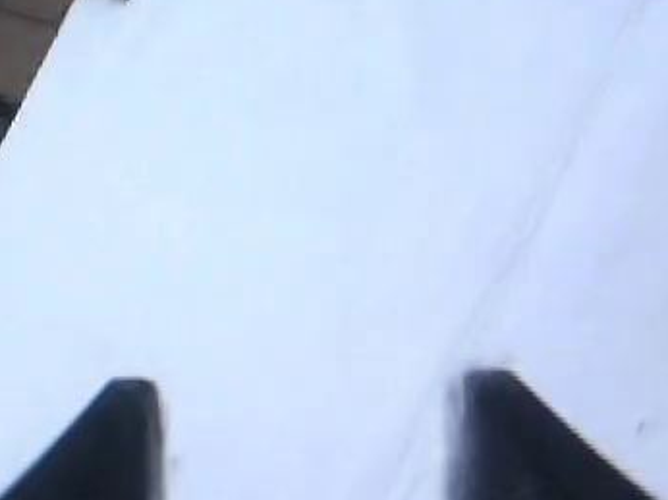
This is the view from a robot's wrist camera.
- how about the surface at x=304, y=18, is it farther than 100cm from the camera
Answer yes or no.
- no
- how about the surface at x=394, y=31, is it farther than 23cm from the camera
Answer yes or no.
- yes
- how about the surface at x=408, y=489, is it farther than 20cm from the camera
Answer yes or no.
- yes
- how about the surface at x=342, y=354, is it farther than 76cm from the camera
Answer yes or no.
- no
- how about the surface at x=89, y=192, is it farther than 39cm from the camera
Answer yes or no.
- yes
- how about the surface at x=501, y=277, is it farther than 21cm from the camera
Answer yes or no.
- yes
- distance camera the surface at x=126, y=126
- 59.9cm
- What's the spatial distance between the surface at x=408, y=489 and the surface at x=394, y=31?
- 22.7cm
